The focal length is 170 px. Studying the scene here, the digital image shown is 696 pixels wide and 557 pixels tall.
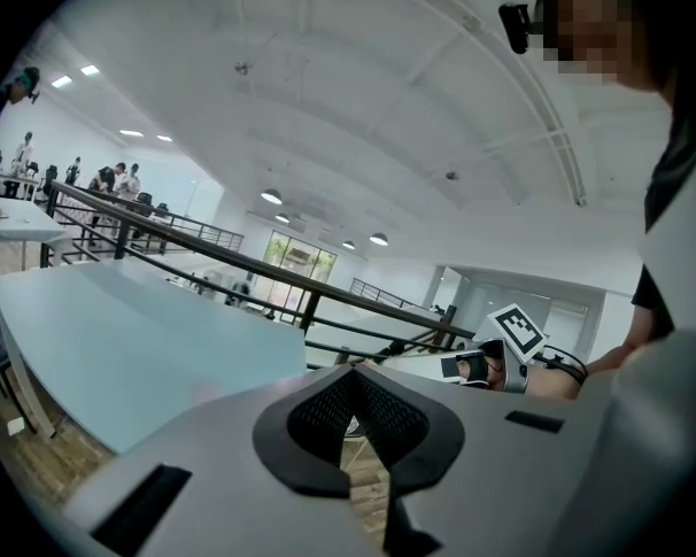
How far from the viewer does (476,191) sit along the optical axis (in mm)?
2935

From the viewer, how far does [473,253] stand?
337.7 cm

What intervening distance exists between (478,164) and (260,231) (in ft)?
24.18

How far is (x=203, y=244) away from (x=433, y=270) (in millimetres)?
4947

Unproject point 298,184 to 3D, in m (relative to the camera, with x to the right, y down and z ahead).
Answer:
(-1.612, -3.034, 5.090)

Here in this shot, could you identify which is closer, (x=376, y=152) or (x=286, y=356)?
(x=286, y=356)

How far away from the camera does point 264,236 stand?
6.70 metres

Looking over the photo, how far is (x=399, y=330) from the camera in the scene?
318.7 cm

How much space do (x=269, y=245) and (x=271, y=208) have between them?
1531 millimetres

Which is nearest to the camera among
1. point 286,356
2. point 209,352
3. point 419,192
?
point 209,352

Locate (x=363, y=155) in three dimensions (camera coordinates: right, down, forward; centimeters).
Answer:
(32.8, -267.4, 330.6)

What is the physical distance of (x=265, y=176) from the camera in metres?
4.93

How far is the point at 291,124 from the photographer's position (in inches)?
111.82

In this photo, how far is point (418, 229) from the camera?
527.4 centimetres

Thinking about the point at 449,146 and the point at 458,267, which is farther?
the point at 458,267

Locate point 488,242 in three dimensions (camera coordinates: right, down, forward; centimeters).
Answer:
(299.4, -76.5, 306.1)

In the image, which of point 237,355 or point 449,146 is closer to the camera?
point 237,355

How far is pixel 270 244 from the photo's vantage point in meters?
6.71

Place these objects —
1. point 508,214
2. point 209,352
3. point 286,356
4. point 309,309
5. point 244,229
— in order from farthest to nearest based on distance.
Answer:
point 244,229 → point 508,214 → point 309,309 → point 286,356 → point 209,352

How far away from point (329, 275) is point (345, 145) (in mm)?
4958

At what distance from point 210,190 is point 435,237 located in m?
6.95

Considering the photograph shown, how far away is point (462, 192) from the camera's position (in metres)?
3.17

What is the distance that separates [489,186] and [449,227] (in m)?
1.60
